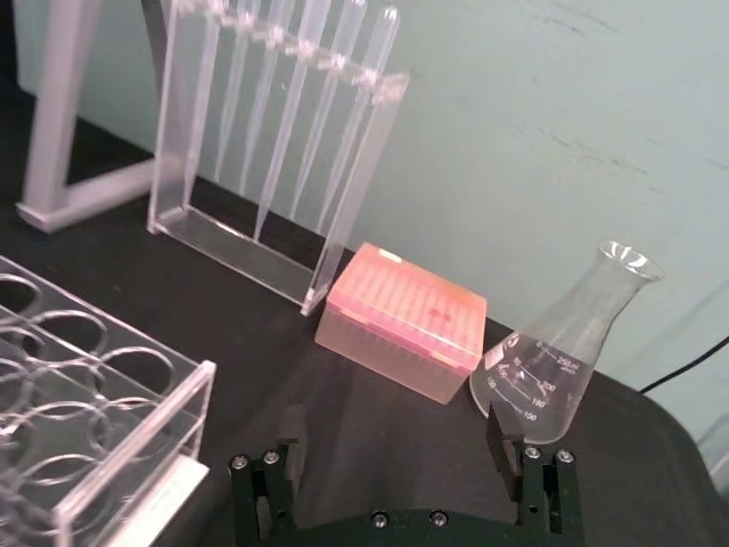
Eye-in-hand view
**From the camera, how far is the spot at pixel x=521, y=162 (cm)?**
66.1 centimetres

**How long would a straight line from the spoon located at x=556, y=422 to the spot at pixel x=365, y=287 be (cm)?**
No spoon in this image

